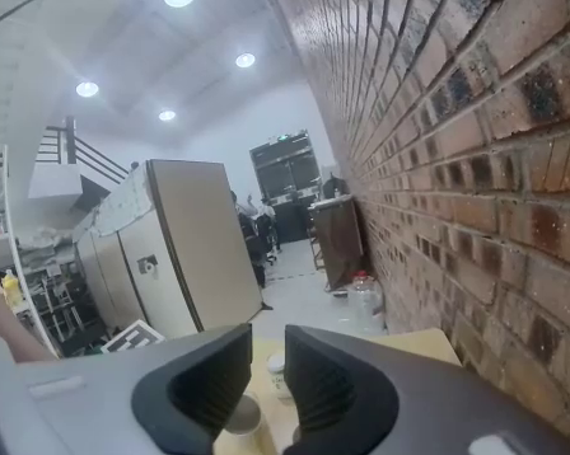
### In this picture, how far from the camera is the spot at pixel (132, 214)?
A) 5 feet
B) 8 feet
A

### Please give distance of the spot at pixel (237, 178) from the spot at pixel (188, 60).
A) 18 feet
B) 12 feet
B

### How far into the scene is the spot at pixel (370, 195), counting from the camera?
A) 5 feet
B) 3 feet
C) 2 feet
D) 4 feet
D

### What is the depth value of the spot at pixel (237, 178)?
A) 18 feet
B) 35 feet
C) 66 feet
A

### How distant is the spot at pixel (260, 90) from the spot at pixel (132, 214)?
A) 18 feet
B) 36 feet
A

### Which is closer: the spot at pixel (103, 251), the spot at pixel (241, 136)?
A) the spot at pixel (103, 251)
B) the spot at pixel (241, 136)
A

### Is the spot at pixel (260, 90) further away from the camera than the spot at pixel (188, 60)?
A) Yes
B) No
A

